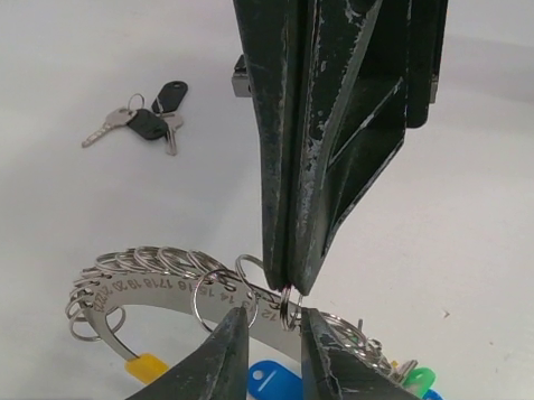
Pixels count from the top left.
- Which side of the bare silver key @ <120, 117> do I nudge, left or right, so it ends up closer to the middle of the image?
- Left
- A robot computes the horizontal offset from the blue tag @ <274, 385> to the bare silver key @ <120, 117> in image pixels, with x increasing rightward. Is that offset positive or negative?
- Negative
